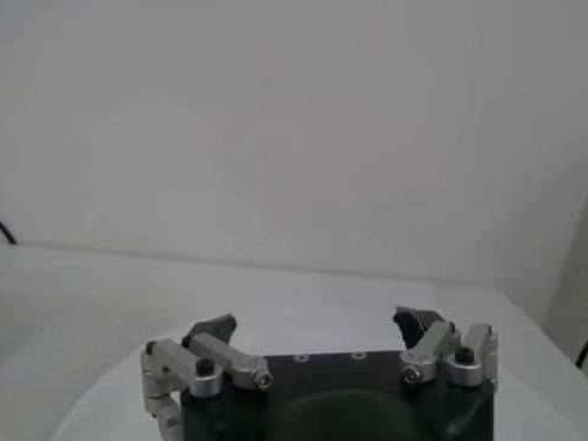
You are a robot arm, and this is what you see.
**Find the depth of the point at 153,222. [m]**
0.567m

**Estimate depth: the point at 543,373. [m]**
0.360m

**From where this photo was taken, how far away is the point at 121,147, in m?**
0.537m

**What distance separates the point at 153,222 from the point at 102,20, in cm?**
26.2cm

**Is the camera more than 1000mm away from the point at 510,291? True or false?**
False

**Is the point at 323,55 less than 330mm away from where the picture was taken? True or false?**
False

